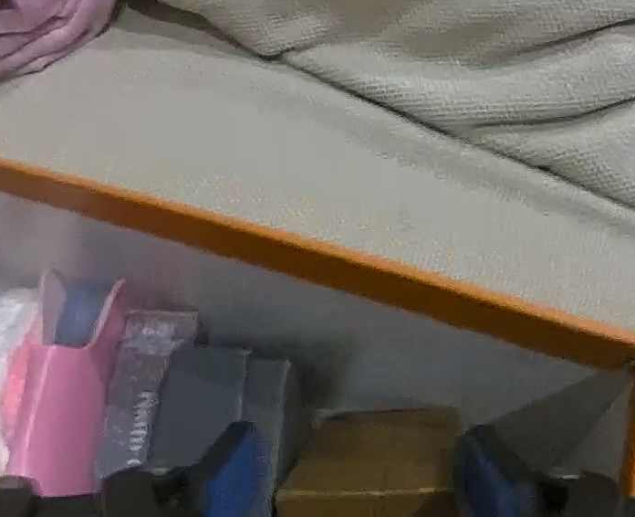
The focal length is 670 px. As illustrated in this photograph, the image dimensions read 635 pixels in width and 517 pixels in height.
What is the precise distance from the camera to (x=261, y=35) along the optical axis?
13.12 inches

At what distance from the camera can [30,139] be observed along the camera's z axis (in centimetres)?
35.0

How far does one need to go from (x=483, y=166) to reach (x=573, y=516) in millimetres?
229

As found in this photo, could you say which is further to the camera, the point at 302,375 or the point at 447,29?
the point at 447,29

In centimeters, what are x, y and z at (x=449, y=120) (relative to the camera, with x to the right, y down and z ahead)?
(5.9, -6.2, 29.9)

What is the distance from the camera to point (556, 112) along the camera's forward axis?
0.278 meters

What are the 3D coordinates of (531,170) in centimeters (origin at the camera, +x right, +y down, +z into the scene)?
(9.4, -3.9, 29.1)

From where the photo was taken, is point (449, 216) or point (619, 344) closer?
point (619, 344)

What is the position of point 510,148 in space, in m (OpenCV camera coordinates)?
(0.084, -0.049, 0.291)

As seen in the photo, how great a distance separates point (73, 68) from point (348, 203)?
19.4cm

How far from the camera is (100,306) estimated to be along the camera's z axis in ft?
0.658

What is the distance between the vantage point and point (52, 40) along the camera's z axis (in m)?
0.368

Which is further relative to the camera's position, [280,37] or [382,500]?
[280,37]

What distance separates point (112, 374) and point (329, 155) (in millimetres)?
154

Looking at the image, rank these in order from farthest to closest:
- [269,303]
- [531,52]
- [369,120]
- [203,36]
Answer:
[203,36] → [369,120] → [531,52] → [269,303]

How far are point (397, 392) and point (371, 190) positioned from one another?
0.423 feet

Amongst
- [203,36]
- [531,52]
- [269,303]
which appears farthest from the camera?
[203,36]

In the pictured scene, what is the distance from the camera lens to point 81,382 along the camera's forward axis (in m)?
0.185

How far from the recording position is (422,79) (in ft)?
0.999

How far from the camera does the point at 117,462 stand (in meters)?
0.184

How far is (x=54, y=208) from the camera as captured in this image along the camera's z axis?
18.3 cm

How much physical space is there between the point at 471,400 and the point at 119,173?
216 mm

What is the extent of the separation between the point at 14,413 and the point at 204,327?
2.65 inches
